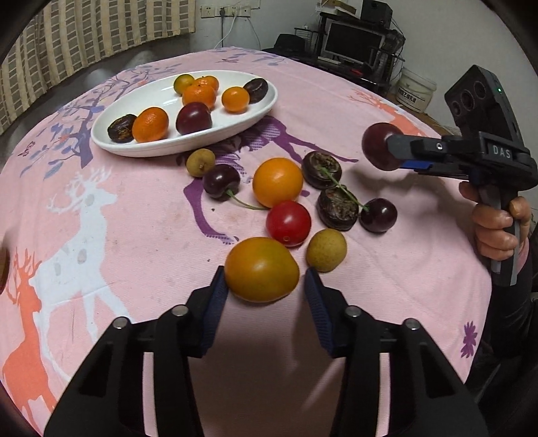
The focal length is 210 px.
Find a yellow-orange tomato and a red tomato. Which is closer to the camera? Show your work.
Yellow-orange tomato: pixel (261, 269), depth ≈ 9.7 cm
Red tomato: pixel (288, 223), depth ≈ 12.4 cm
Compare the depths: 9.7 < 12.4
Answer: yellow-orange tomato
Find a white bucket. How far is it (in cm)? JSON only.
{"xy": [415, 89], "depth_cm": 82.1}
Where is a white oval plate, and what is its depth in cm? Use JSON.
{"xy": [151, 153], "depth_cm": 16.1}
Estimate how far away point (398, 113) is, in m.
0.319
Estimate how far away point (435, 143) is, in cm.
10.1
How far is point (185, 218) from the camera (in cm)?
15.0
